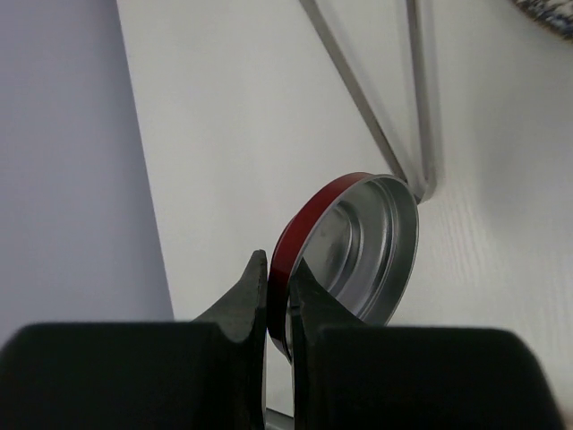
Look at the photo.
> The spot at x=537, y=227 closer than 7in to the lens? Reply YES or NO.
NO
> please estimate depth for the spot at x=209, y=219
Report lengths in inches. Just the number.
18.3
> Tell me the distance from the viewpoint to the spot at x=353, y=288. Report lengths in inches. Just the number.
7.0
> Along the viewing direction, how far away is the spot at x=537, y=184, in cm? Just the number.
22.9
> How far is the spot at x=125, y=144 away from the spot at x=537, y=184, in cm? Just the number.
56.1
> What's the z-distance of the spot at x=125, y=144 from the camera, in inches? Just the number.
22.5
